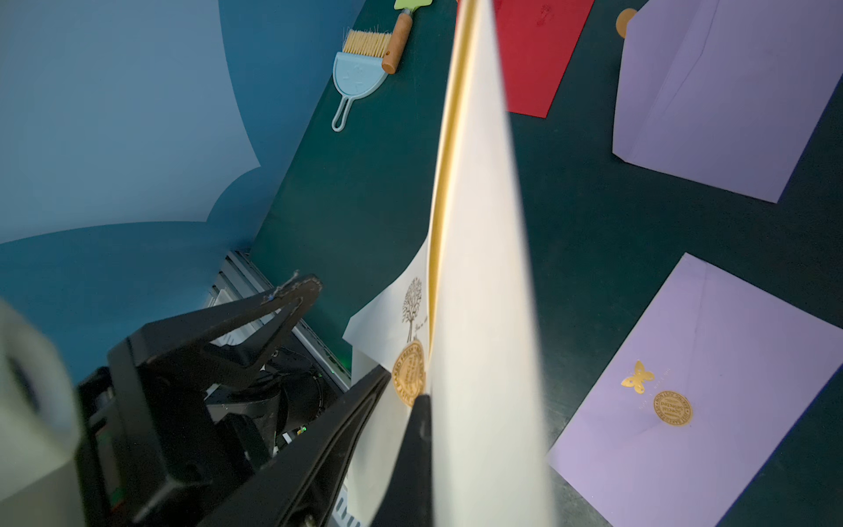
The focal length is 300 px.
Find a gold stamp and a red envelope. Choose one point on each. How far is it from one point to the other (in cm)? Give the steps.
Gold stamp: at (674, 410), depth ≈ 24.9 cm
Red envelope: at (540, 26), depth ≈ 35.5 cm
Offset in the image plane ≈ 38.2 cm
Depth offset = 35.5 − 24.9 = 10.6 cm
Straight-line distance = √(offset in the image plane² + depth offset²) = √(38.2² + 10.6²) = 39.6 cm
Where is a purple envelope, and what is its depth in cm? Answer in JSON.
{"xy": [724, 346], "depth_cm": 24.1}
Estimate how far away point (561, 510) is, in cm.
27.4
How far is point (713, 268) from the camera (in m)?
0.251
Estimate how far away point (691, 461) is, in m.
0.240
